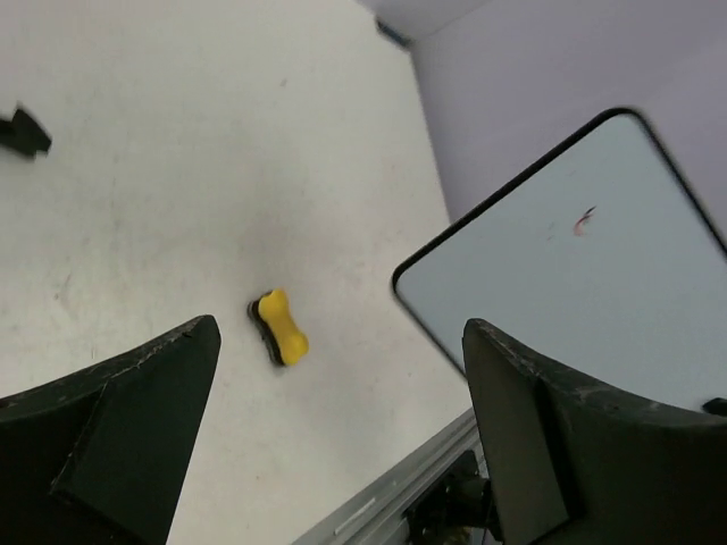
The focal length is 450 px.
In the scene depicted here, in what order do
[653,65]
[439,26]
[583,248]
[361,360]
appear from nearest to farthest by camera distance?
1. [583,248]
2. [361,360]
3. [653,65]
4. [439,26]

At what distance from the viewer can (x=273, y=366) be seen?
0.435 meters

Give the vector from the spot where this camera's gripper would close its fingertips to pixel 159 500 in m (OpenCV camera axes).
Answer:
(-0.042, 0.037, -0.043)

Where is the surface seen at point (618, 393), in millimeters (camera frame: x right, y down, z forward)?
(51, 22, 85)

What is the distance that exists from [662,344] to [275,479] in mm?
345

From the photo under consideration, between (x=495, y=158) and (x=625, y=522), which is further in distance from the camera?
(x=495, y=158)

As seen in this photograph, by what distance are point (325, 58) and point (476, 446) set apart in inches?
25.61

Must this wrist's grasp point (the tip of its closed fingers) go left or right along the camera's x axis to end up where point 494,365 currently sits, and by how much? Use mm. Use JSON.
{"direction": "right", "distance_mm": 42}

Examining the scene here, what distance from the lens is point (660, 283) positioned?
0.328m

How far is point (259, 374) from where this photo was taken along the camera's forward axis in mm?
419

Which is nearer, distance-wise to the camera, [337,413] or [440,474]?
[337,413]

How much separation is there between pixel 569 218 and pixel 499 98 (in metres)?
0.582

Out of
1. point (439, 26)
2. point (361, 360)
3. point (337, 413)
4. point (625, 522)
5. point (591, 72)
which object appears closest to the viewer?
point (625, 522)

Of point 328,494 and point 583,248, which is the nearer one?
point 583,248

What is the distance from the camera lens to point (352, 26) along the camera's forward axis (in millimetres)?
719

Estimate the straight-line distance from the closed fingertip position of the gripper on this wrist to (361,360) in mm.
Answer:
408

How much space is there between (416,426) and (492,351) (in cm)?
52.7

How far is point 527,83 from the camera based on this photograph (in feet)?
2.604

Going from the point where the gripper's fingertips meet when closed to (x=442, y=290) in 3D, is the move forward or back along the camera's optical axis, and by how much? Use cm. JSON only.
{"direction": "forward", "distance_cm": 20.7}

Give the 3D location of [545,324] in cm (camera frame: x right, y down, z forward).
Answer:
(15.0, 3.7, 34.9)

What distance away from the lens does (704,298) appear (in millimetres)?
326

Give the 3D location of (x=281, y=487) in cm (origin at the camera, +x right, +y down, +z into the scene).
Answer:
(-6.8, 19.5, 41.0)

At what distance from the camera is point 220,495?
36.2 centimetres

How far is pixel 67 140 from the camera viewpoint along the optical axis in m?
0.326

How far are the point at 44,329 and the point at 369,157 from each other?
19.44 inches

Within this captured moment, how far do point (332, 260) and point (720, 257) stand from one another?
370 millimetres

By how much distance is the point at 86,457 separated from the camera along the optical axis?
3.07 inches
